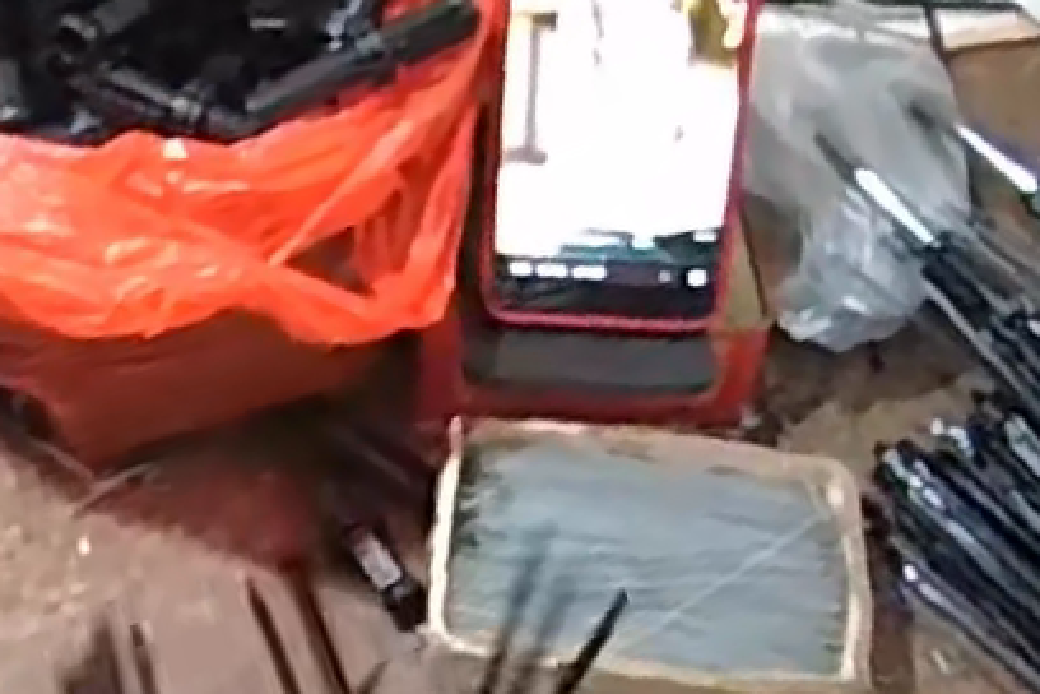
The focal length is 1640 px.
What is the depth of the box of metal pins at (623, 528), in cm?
50.1
